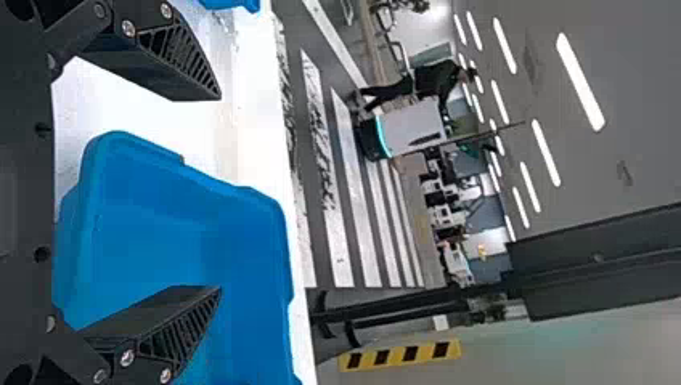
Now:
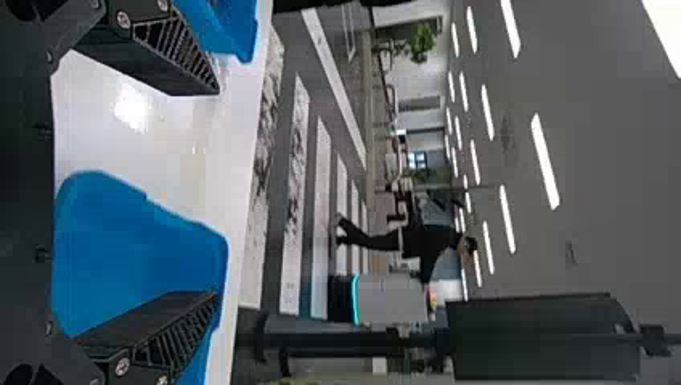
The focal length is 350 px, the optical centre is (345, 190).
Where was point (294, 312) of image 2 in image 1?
[349, 284]
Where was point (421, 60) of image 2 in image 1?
[423, 8]
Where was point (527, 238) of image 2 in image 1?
[572, 167]
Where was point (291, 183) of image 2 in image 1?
[319, 160]
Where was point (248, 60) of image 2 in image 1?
[256, 10]
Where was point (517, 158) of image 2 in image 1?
[547, 86]
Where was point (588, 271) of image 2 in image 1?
[649, 188]
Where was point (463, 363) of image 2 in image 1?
[536, 302]
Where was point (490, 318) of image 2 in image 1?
[558, 251]
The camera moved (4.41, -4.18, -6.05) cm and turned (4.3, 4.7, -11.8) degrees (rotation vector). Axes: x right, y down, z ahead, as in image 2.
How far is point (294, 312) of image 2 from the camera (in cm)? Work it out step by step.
In image 1: (349, 284)
Lens distortion: small
Without the rotation = (349, 284) rotated by (-4.3, -4.7, 11.8) degrees = (298, 309)
Disparity in x = 298 − 294 = 4 px, too small to triangulate
Depth ≈ 288.8 cm
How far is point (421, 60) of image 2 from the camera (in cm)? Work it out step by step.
In image 1: (423, 8)
Lens distortion: small
Without the rotation = (423, 8) rotated by (-4.3, -4.7, 11.8) degrees = (422, 59)
Disparity in x = 422 − 421 = 1 px, too small to triangulate
Depth ≈ 846.0 cm
